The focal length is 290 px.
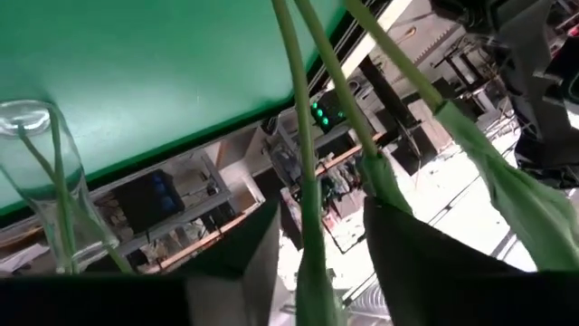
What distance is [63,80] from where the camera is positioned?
25.9 cm

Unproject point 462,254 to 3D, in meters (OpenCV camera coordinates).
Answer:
(0.038, 0.020, 0.063)

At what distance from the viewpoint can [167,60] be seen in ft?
1.04

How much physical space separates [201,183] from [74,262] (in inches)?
128.33

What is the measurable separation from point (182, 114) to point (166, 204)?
253.9 centimetres

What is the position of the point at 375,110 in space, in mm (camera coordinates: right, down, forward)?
(1397, -804, 4684)

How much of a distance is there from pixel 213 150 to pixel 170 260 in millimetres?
1184

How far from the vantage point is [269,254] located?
0.274ft

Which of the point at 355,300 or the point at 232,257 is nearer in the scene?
the point at 232,257

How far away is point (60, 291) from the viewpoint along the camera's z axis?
0.03 metres

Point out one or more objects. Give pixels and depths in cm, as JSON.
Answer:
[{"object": "draped leaf", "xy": [507, 199], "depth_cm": 10.6}]

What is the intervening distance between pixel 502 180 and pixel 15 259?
11.111ft

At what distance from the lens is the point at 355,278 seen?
4146 millimetres

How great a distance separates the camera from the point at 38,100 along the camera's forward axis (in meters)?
0.26

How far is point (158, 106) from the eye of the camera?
14.96 inches

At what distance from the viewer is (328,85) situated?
652 mm

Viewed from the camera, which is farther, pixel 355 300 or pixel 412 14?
pixel 355 300

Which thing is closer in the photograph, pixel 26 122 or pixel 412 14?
pixel 26 122
